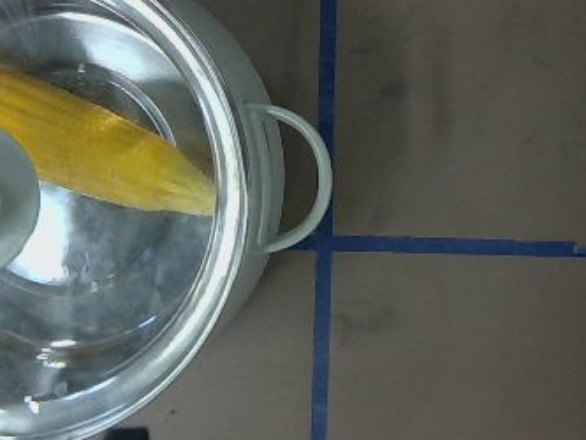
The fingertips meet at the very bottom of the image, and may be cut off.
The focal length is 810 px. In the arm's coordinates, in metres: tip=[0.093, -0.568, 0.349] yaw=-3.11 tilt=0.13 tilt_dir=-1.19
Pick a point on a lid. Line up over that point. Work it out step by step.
Lid: pixel (6, 194)
Spot straight below the gripper: (381, 249)
Error right in the image ≈ -0.154 m
Error up in the image ≈ 0.043 m
Image right, in the arm's axes = (cos(yaw), sin(yaw)) = (cos(-3.11), sin(-3.11)) = (-1.000, -0.032)
Image up, in the arm's axes = (-sin(yaw), cos(yaw)) = (0.032, -1.000)
Move = error right · image right + error up · image up = -0.154 · (-1.000, -0.032) + 0.043 · (0.032, -1.000) = (0.155, -0.038) m
Target = tip + move = (0.093, -0.568) + (0.155, -0.038) = (0.248, -0.606) m
Length of the move = √(0.155² + (-0.038)²) = 0.160 m
Lined up before the move (within 0.02 m)? 0.160 ≥ 0.02, so no
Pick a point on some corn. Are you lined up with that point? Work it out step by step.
Corn: pixel (88, 150)
Spot straight below the gripper: (381, 249)
Error right in the image ≈ -0.148 m
Error up in the image ≈ 0.062 m
Image right, in the arm's axes = (cos(yaw), sin(yaw)) = (cos(-3.11), sin(-3.11)) = (-1.000, -0.032)
Image up, in the arm's axes = (-sin(yaw), cos(yaw)) = (0.032, -1.000)
Move = error right · image right + error up · image up = -0.148 · (-1.000, -0.032) + 0.062 · (0.032, -1.000) = (0.150, -0.057) m
Target = tip + move = (0.093, -0.568) + (0.150, -0.057) = (0.243, -0.625) m
Length of the move = √(0.150² + (-0.057)²) = 0.160 m
Lined up (within 0.02 m)? 0.160 ≥ 0.02, so no
